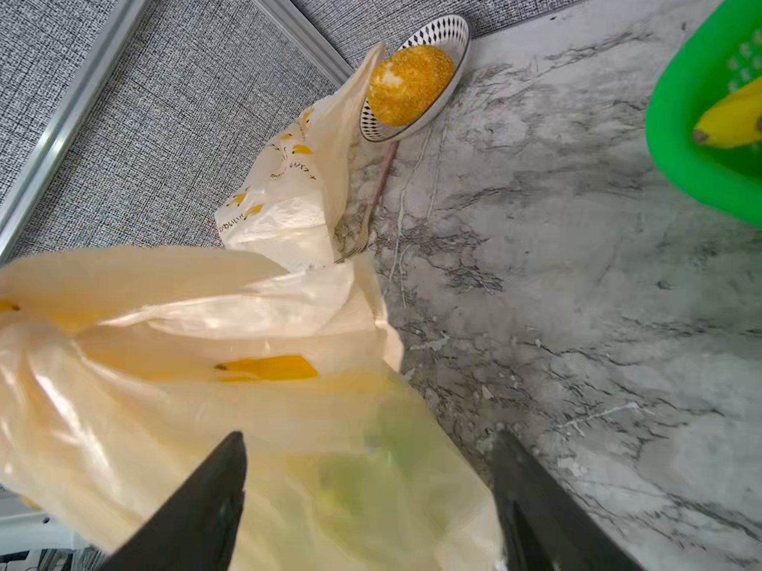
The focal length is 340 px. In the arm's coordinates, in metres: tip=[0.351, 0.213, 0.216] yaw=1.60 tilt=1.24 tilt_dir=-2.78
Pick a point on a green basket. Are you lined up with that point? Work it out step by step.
Green basket: pixel (742, 41)
Where the gripper would land, going straight down: (587, 500)
Error right in the picture ≈ 0.162 m
Error up in the picture ≈ 0.177 m
Picture right, in the arm's axes = (cos(yaw), sin(yaw)) = (cos(1.60), sin(1.60)) = (-0.029, 1.000)
Picture up, in the arm's axes = (-sin(yaw), cos(yaw)) = (-1.000, -0.029)
Move = error right × picture right + error up × picture up = 0.162 × (-0.029, 1.000) + 0.177 × (-1.000, -0.029) = (-0.182, 0.157) m
New position = tip + move = (0.351, 0.213) + (-0.182, 0.157) = (0.169, 0.370) m
Length of the move = √((-0.182)² + 0.157²) = 0.240 m
Lined up (within 0.02 m)? 0.240 ≥ 0.02, so no
